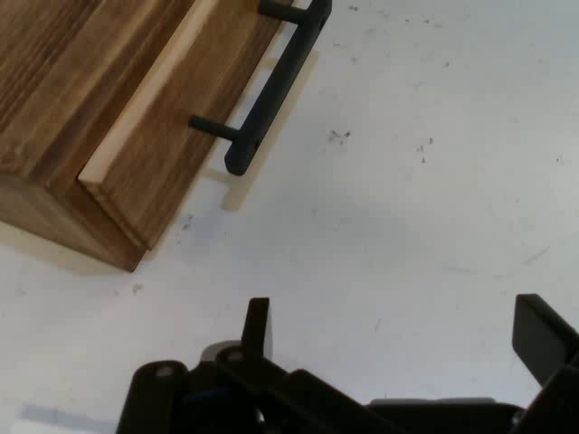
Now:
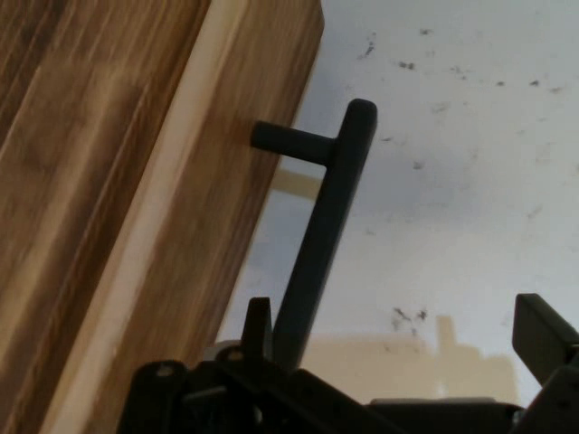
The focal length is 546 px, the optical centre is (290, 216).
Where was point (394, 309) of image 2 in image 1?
[331, 131]
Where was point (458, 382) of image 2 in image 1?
[364, 167]
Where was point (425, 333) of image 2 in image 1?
[348, 143]
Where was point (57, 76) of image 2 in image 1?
out of view
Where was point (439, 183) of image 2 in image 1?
[365, 68]
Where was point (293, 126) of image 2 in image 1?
[279, 32]
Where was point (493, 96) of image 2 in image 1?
[402, 26]
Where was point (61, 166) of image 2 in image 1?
out of view
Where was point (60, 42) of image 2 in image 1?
out of view
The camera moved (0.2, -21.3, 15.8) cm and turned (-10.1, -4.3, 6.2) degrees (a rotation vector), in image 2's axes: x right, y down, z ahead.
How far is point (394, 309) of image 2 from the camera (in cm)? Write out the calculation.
In image 1: (331, 131)
Lens distortion: small
With the camera's turn undone = (331, 131) rotated by (10.1, 4.3, -6.2) degrees = (360, 21)
Disparity in y = 21 - 309 = -288 px
Pixels from centre = 21 - 216 = -195 px
Depth = (focal length × move down - pixels from centre × move ahead) / disparity = (546 × (-21.3) - (-195) × 15.8) / (-288) = (-11629.8 - (-3081)) / (-288) = -8548.8 / (-288) = 29.7 cm
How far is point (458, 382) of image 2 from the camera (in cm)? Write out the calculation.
In image 1: (364, 167)
Lens distortion: small
With the camera's turn undone = (364, 167) rotated by (10.1, 4.3, -6.2) degrees = (398, 56)
Disparity in y = 56 - 382 = -326 px
Pixels from centre = 56 - 216 = -160 px
Depth = (focal length × move down - pixels from centre × move ahead) / disparity = (546 × (-21.3) - (-160) × 15.8) / (-326) = (-11629.8 - (-2528)) / (-326) = -9101.8 / (-326) = 27.9 cm
